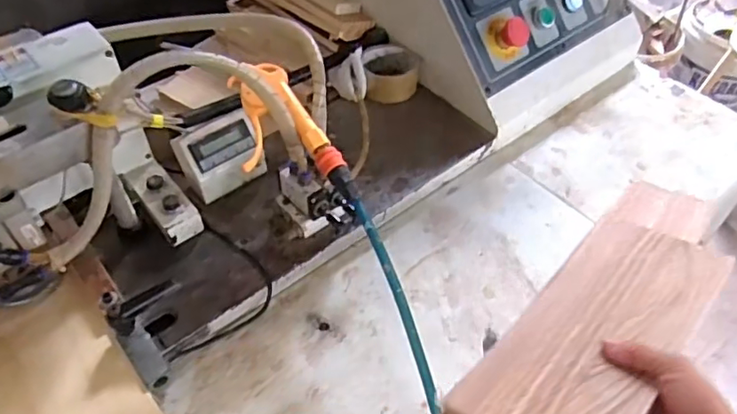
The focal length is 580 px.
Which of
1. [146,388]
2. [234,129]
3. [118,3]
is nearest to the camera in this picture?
[146,388]

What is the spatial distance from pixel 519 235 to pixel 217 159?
1.195 feet

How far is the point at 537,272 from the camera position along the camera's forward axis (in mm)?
653

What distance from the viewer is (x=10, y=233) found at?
51.8 centimetres

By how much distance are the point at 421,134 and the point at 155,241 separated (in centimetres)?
36.3

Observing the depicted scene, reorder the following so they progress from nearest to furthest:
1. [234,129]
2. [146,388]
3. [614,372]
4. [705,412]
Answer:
[705,412]
[614,372]
[146,388]
[234,129]

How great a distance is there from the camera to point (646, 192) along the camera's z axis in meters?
0.705

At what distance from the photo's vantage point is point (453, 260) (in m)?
0.668

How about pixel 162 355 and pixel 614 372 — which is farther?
pixel 162 355

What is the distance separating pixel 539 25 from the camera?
787mm

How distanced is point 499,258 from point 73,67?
0.493 meters

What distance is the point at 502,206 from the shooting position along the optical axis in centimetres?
71.8

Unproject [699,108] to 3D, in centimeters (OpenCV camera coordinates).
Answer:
(48.5, -14.4, 84.6)

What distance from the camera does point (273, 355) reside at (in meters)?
0.598

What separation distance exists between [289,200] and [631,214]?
1.304 ft

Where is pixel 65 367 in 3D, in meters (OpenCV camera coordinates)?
(-0.283, 0.150, 0.538)

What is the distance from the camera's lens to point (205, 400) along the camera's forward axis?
56.8 centimetres

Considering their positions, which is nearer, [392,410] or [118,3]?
[392,410]

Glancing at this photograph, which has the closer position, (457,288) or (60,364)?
(60,364)

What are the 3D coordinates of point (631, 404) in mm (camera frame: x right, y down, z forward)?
(194, 145, 424)

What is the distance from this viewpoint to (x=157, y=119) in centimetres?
60.6

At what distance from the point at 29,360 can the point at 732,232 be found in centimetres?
180.6

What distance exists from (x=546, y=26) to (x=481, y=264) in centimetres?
35.8
